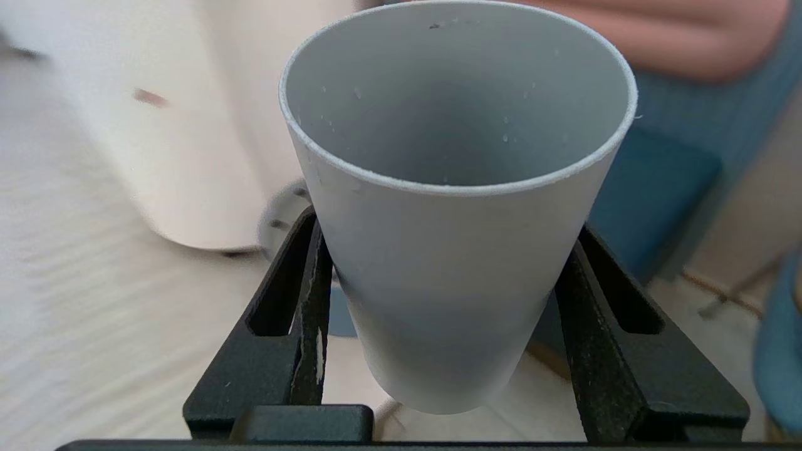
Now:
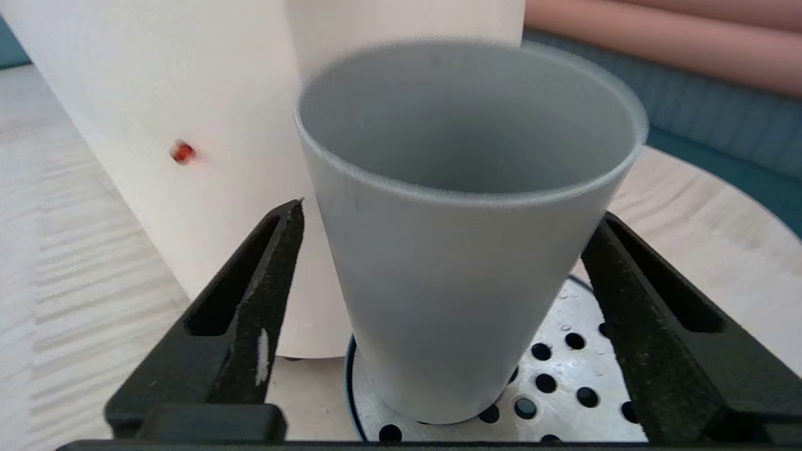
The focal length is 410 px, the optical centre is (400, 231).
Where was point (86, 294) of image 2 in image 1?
[59, 253]
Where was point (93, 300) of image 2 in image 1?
[66, 256]
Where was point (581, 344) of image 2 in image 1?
hidden
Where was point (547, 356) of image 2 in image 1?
hidden
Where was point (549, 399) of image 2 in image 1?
hidden
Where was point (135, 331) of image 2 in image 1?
[106, 270]
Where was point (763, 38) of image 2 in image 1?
[613, 25]
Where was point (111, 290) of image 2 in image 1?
[80, 248]
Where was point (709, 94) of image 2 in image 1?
hidden
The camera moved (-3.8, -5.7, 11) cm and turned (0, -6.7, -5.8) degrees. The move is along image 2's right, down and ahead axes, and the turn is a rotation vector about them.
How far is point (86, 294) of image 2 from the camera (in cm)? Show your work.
In image 1: (59, 253)
Lens distortion: small
Corrected for the turn = (59, 253) rotated by (0, 6.7, 5.8) degrees = (133, 222)
Shift in y = 222 - 294 = -72 px
Pixels from centre = 222 - 231 = -9 px
Depth = (focal length * move down - pixels from centre * move ahead) / shift = (410 * (-5.7) - (-9) * 11) / (-72) = (-2337 - (-99)) / (-72) = -2238 / (-72) = 31.1 cm
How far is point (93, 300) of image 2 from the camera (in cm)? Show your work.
In image 1: (66, 256)
Lens distortion: small
Corrected for the turn = (66, 256) rotated by (0, 6.7, 5.8) degrees = (138, 225)
Shift in y = 225 - 300 = -75 px
Pixels from centre = 225 - 231 = -6 px
Depth = (focal length * move down - pixels from centre * move ahead) / shift = (410 * (-5.7) - (-6) * 11) / (-75) = (-2337 - (-66)) / (-75) = -2271 / (-75) = 30.3 cm
